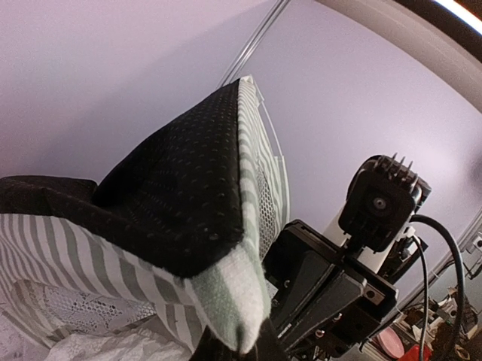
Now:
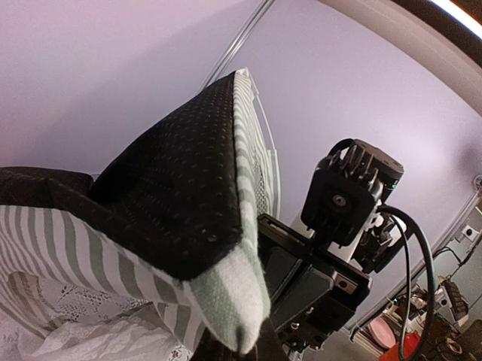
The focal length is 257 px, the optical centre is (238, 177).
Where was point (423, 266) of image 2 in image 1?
[433, 278]
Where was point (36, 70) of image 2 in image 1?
[43, 80]
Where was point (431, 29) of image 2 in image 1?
[441, 34]
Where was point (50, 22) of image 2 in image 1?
[57, 31]
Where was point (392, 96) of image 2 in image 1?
[405, 105]
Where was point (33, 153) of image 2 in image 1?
[41, 163]
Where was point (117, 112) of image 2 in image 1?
[126, 121]
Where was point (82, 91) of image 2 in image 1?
[91, 100]
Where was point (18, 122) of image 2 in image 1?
[26, 132]
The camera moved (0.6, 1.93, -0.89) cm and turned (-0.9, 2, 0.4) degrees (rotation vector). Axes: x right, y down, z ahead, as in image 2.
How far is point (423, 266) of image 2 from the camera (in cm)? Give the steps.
Match in image 1: (433, 278)
Lens distortion: too large to triangulate
Depth ≈ 69.7 cm
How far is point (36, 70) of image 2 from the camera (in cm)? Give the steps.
Match in image 1: (43, 80)
Lens distortion: too large to triangulate
Depth ≈ 38.2 cm
